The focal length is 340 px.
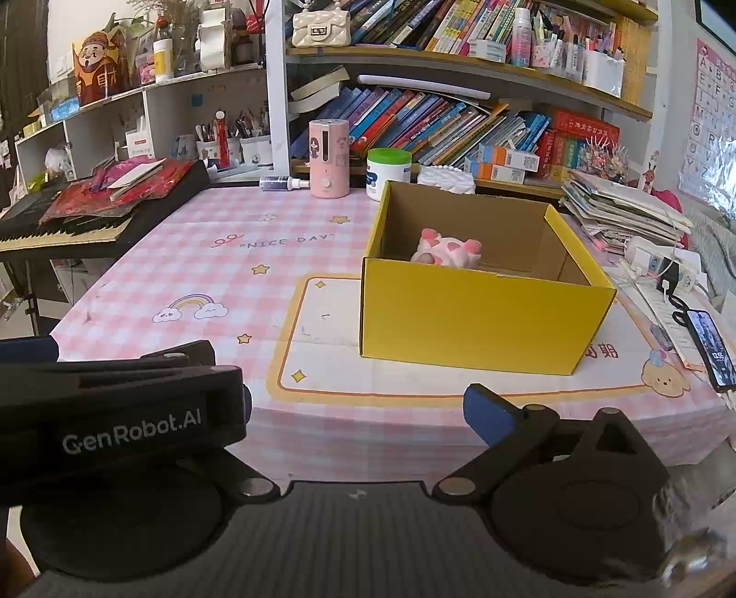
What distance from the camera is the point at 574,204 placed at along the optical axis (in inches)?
24.49

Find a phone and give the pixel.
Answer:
(710, 349)

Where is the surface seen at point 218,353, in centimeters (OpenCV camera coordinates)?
(-15.0, 5.4, 35.7)

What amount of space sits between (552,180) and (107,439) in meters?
0.996

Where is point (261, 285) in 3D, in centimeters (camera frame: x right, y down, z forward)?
(-12.6, -2.7, 45.7)

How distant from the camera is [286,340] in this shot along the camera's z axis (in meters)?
0.376

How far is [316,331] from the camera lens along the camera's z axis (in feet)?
1.272

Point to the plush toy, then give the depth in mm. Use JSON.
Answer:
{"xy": [448, 252], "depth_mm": 398}

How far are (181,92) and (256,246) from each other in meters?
0.776

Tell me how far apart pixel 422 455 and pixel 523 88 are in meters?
0.917

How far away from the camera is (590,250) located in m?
0.577

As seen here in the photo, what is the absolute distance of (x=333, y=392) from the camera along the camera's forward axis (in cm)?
32.3

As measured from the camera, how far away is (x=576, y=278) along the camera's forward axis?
334 mm

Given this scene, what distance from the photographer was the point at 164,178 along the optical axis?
0.690 meters

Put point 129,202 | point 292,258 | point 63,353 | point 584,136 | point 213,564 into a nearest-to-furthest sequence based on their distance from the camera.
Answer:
point 213,564, point 63,353, point 292,258, point 129,202, point 584,136

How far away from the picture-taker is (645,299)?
0.441 metres

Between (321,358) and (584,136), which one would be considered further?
(584,136)

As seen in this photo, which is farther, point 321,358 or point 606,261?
point 606,261

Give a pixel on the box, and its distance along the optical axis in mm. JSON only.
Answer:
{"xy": [478, 317], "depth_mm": 298}

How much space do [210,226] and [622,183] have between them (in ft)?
3.400
